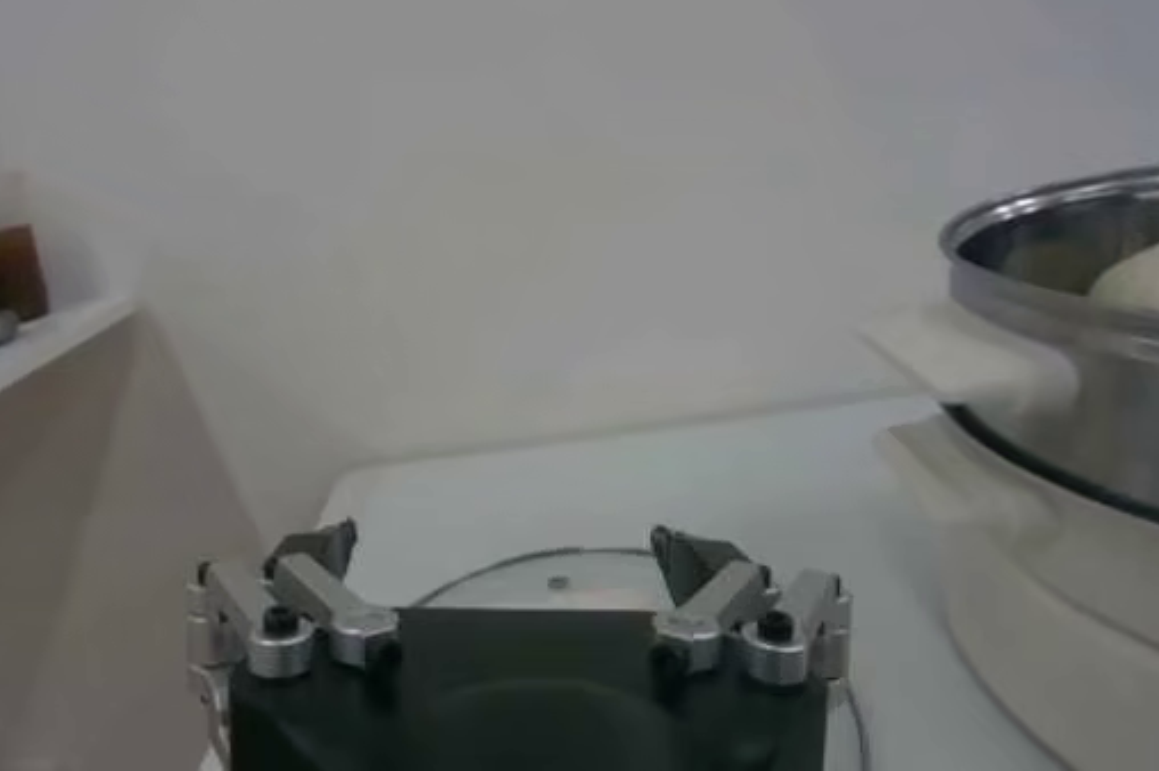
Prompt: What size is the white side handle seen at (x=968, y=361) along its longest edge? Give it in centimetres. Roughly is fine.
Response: 8 cm.

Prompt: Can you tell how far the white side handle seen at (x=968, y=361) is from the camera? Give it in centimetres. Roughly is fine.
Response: 29 cm.

